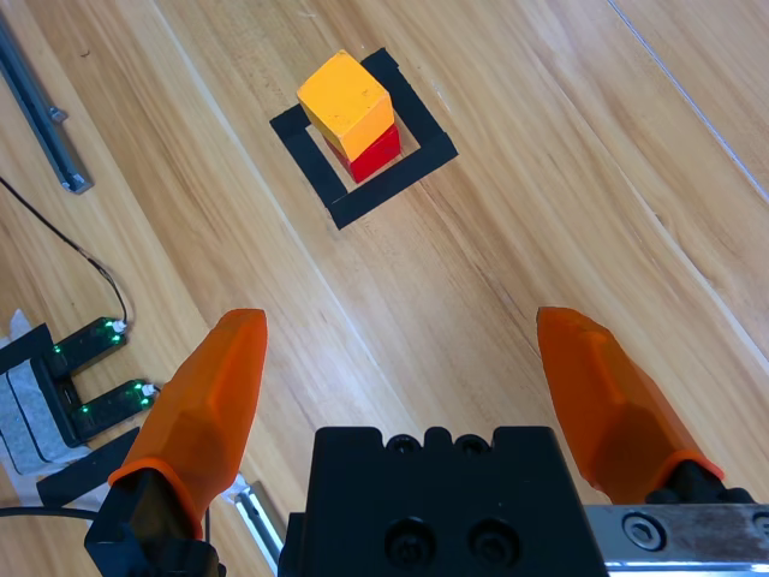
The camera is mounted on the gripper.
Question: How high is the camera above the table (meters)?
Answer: 0.331 metres

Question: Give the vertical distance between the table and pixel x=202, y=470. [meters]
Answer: 0.234 metres

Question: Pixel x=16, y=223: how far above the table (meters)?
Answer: 0.000 metres

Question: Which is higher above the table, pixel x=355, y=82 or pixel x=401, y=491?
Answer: Pixel x=401, y=491

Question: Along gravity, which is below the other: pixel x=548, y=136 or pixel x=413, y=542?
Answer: Pixel x=548, y=136

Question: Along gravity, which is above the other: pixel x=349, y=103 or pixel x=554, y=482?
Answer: Pixel x=554, y=482

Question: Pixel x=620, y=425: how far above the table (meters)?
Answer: 0.222 metres

